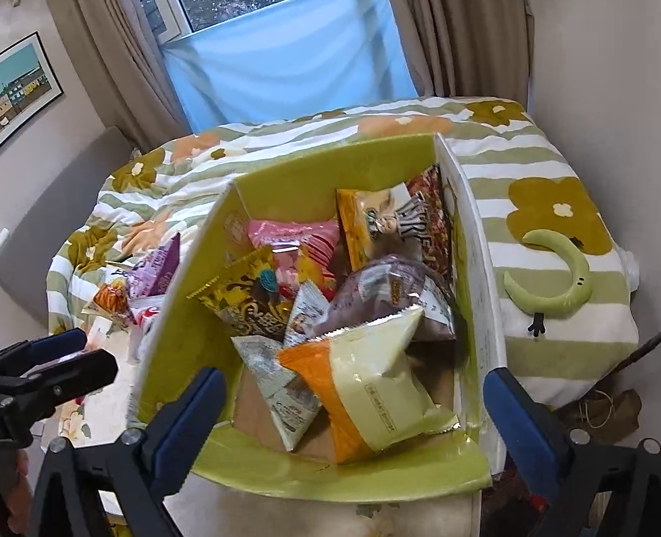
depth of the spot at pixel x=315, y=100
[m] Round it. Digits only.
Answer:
1.43
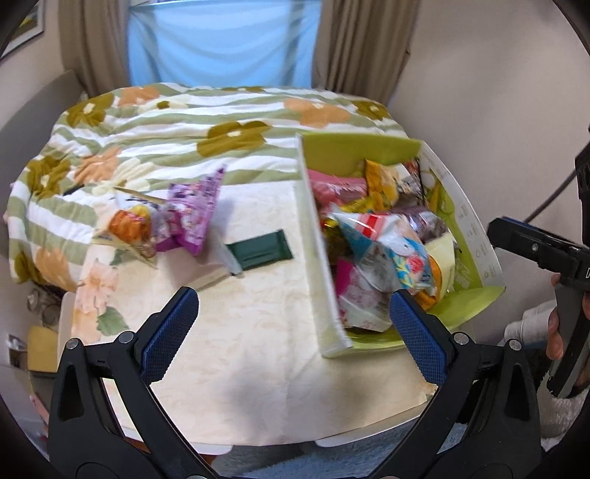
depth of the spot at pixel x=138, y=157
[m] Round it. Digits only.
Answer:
0.70
